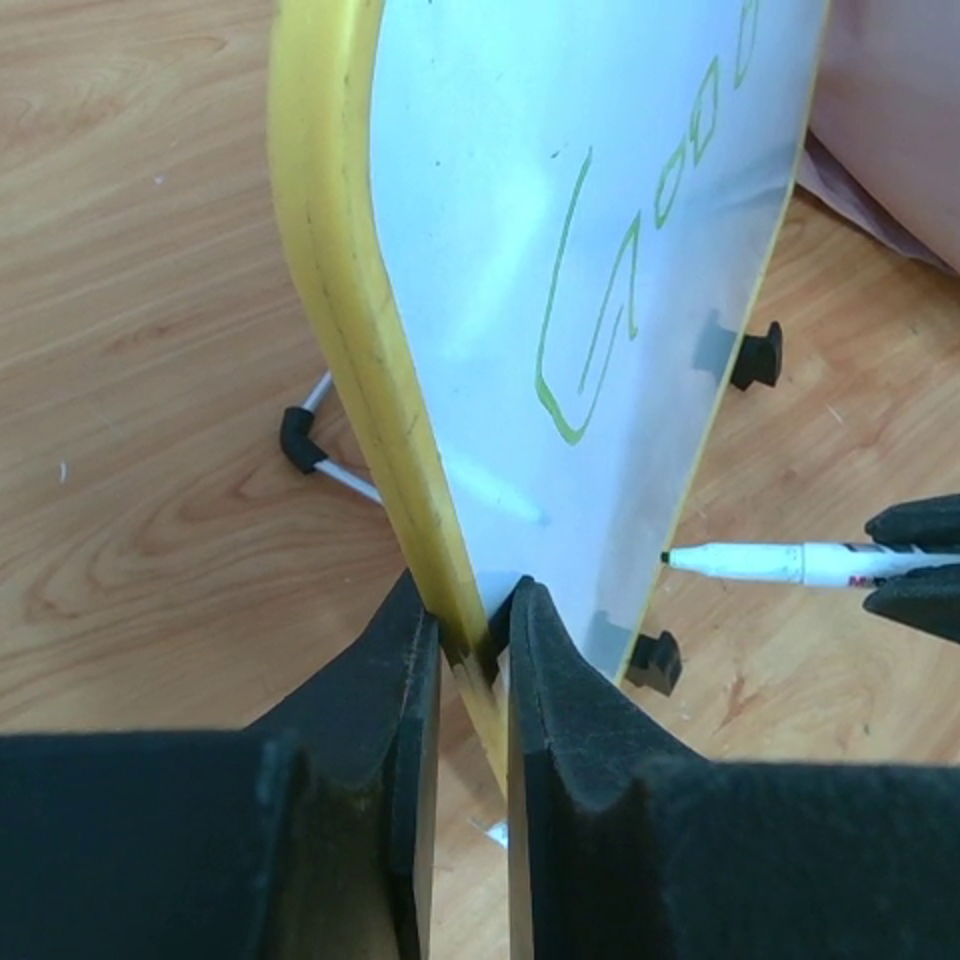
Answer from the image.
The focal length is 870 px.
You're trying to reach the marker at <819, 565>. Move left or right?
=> right
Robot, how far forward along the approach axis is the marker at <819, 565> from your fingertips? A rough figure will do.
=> 1 inch
